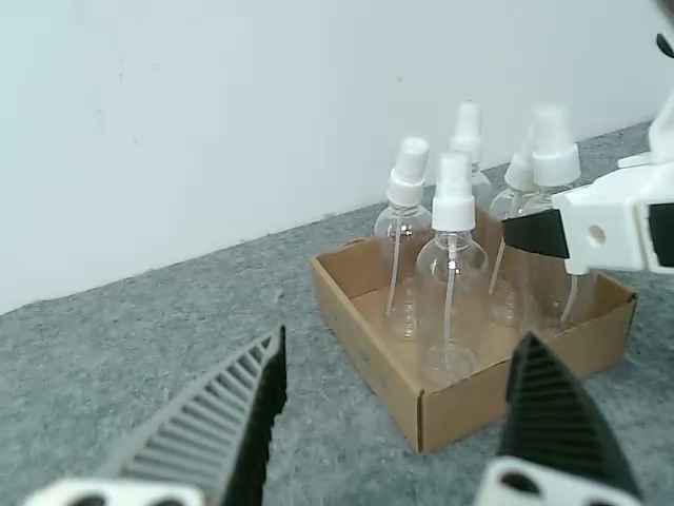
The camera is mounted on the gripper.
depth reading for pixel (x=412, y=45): 465 millimetres
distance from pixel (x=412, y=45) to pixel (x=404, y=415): 358 millimetres
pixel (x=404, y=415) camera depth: 262 millimetres
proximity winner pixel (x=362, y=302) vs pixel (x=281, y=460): pixel (x=281, y=460)
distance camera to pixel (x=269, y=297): 380 millimetres
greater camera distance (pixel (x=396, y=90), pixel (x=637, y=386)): pixel (x=396, y=90)
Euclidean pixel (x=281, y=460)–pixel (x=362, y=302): 151 millimetres
